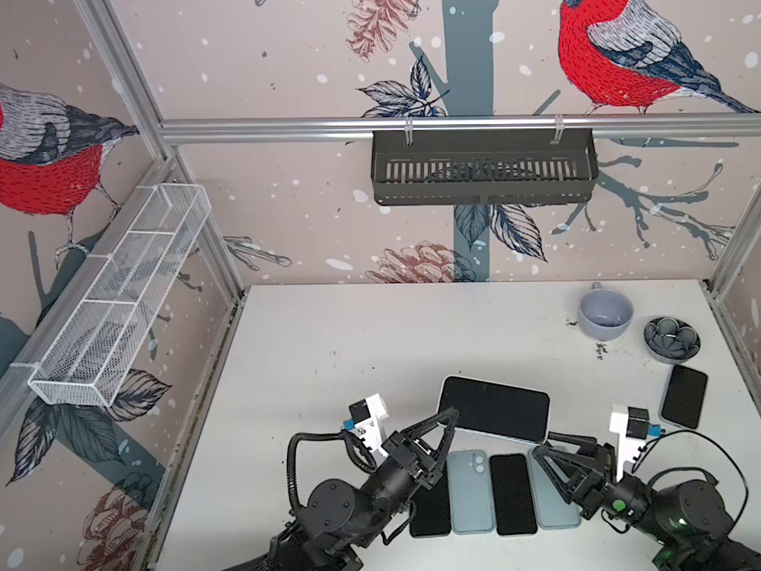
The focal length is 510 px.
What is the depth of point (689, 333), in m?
1.090
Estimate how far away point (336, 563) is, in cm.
60.6
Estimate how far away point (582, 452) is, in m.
0.691
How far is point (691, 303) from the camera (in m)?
1.216
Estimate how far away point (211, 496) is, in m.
0.913
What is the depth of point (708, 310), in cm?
121.2
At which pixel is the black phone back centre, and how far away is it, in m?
(514, 510), 0.884 m
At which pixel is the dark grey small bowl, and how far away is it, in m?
(670, 339), 1.117 m
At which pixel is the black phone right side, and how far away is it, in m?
(684, 403), 1.017 m
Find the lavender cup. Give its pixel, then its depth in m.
(605, 314), 1.146 m
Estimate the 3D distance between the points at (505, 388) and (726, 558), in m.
0.330
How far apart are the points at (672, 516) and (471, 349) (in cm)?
60.8
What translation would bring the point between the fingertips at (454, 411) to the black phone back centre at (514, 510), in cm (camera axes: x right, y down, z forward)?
10.6, 20.4, 19.6
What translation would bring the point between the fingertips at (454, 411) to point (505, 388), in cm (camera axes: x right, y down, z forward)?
7.0, -3.0, 1.1
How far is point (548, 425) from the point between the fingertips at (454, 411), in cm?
12.6
